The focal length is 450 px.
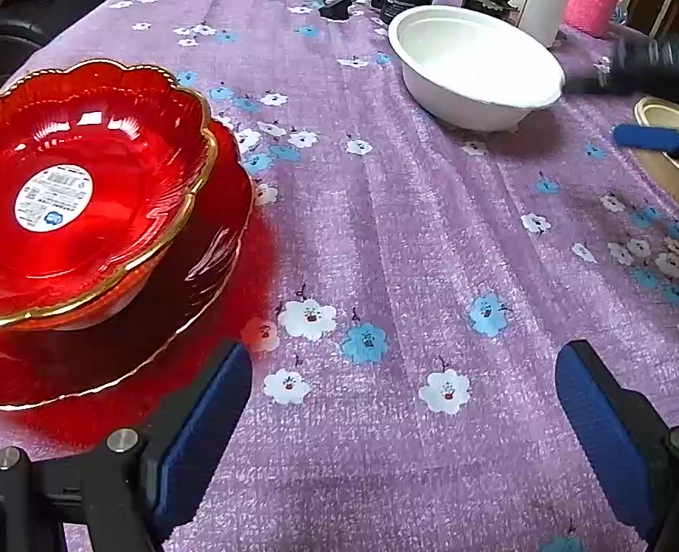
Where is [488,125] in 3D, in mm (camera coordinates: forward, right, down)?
(324, 114, -116)

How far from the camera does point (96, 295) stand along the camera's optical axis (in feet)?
0.46

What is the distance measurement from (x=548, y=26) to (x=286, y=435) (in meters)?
0.54

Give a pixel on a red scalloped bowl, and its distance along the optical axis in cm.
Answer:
[59,190], 19.2 cm

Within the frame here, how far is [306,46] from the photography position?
15.87 inches

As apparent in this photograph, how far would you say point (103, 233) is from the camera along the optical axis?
18.7 centimetres

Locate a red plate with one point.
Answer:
[73, 364]

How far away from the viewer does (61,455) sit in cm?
16.2

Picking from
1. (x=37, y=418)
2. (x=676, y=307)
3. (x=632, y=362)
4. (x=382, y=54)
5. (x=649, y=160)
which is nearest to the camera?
(x=37, y=418)

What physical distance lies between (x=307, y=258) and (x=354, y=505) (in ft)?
0.42

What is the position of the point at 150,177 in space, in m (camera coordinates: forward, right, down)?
(0.205, -0.094, -0.045)

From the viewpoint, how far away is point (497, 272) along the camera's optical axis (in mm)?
254

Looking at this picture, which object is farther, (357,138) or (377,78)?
(377,78)

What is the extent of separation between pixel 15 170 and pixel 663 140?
392mm

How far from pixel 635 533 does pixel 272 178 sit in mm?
287

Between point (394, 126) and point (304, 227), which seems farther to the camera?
point (394, 126)

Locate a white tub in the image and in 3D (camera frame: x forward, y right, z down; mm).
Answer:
(542, 2), at (428, 236, -324)

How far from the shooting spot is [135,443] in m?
0.08

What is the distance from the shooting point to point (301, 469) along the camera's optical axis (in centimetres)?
17.7

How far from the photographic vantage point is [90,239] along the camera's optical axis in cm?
18.4

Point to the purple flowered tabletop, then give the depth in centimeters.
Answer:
(407, 286), 24.4 centimeters
